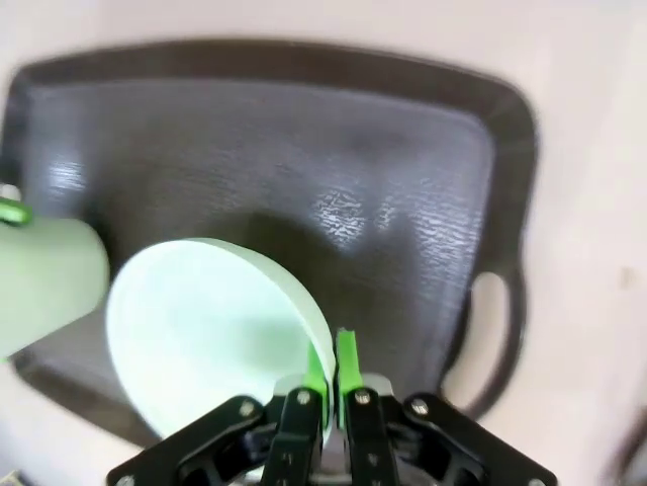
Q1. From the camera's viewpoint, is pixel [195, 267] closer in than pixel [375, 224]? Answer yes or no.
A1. yes

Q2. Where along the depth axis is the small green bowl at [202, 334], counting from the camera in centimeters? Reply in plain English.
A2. Its depth is about 17.1 cm.

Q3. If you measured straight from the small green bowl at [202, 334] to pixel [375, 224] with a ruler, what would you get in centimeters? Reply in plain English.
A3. It comes to 10.9 cm.

